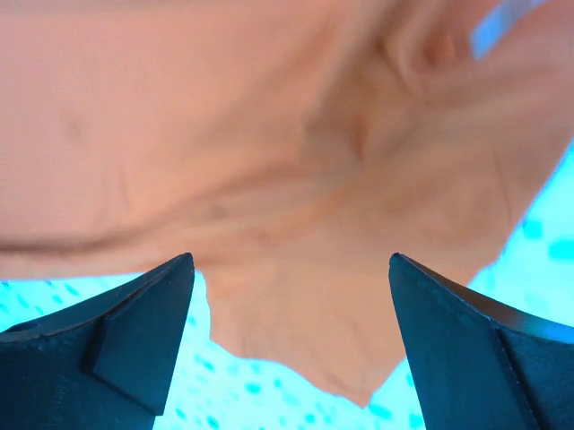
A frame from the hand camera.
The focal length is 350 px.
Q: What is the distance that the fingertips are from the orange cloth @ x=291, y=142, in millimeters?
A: 86
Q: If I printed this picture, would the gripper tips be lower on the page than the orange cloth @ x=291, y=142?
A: yes
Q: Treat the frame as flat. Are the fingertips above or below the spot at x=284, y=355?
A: above
